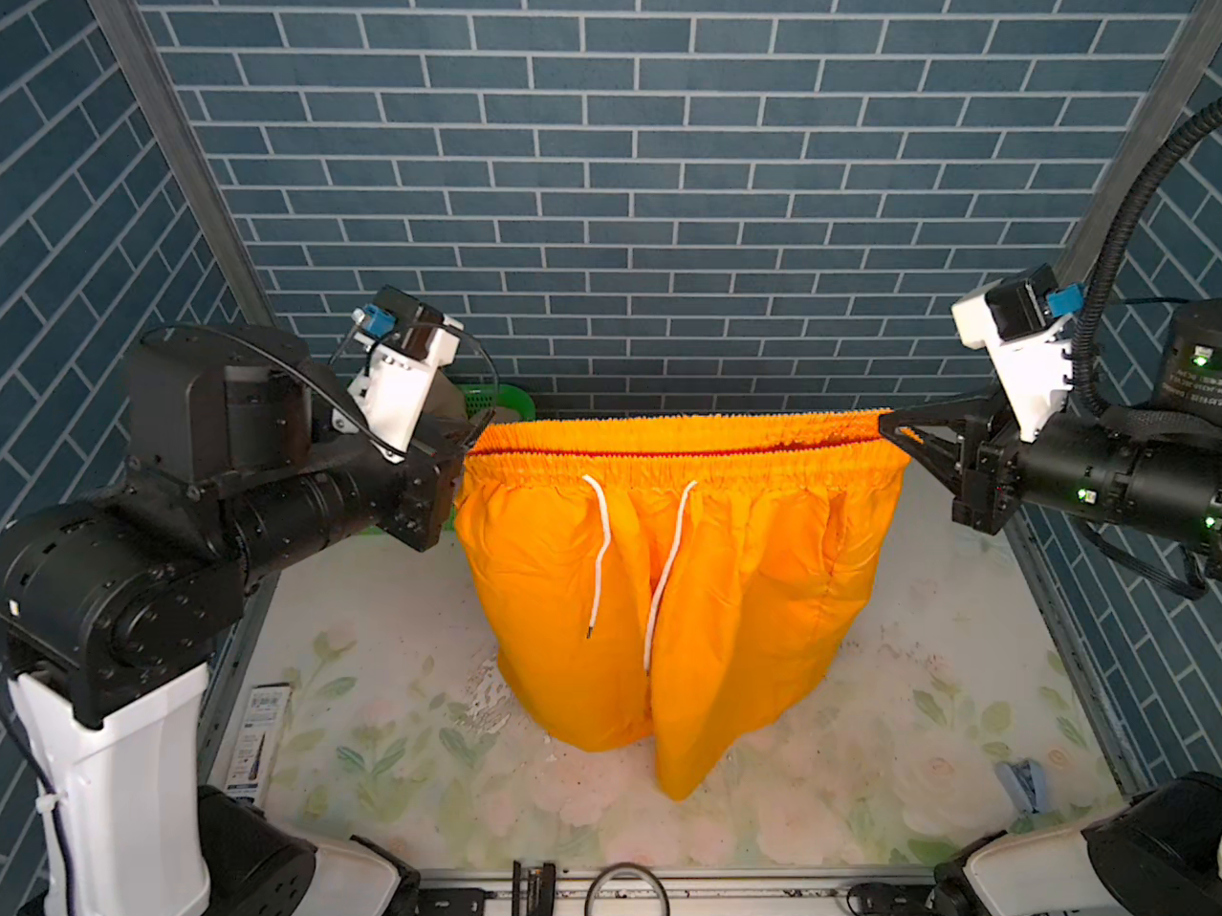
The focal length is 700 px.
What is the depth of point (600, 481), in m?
0.524
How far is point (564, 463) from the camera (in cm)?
51.0
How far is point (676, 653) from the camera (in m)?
0.638
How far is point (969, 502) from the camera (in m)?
0.434
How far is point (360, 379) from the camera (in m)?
0.389
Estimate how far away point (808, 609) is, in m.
0.706
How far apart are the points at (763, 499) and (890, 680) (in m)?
0.539
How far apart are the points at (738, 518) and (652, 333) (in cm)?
64.9
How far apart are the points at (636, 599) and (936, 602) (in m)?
0.620
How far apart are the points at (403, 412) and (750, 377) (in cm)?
87.6
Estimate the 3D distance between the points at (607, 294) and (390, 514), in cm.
72.0
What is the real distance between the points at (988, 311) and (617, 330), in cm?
77.4
